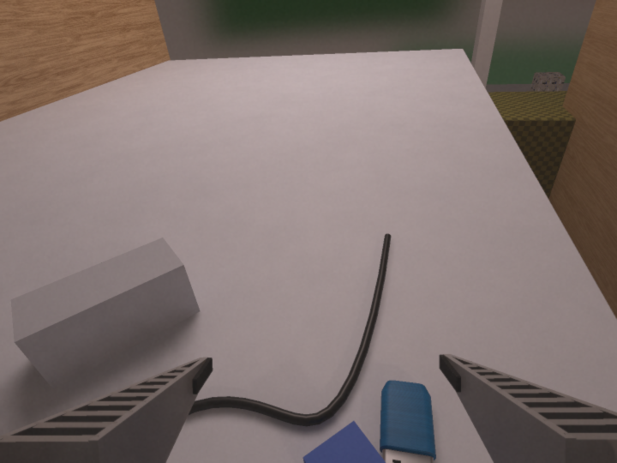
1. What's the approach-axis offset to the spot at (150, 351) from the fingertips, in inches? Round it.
About 5 in along the axis.
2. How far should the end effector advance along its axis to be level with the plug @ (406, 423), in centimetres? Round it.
Around 6 cm forward.
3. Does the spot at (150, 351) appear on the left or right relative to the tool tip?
From what I can see, left.
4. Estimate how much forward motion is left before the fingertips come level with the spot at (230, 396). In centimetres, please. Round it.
9 cm ahead.
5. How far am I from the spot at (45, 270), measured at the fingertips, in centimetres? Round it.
Close to 35 cm.
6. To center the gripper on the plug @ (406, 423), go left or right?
Right, that's it.
